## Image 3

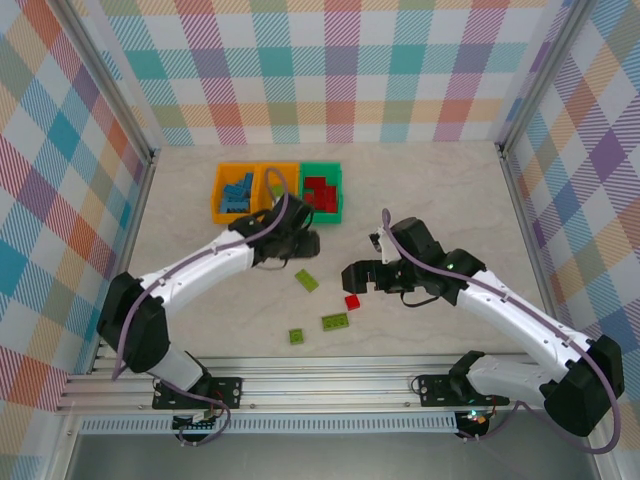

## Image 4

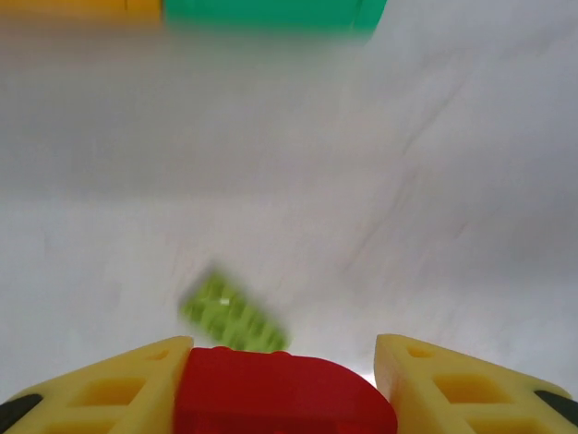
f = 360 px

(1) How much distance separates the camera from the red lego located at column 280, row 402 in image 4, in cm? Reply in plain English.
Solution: 7.1 centimetres from the camera.
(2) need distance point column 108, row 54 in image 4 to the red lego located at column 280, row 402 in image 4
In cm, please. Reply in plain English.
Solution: Around 21.1 centimetres.
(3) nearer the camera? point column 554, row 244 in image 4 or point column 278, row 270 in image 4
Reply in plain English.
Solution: It's point column 278, row 270 in image 4.
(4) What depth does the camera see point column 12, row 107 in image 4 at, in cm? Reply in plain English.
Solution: 18.9 centimetres.
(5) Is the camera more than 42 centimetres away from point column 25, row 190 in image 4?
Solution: No.
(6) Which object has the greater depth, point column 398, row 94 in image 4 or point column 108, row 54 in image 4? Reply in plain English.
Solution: Point column 398, row 94 in image 4.
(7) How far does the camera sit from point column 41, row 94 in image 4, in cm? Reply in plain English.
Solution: 19.3 centimetres or so.
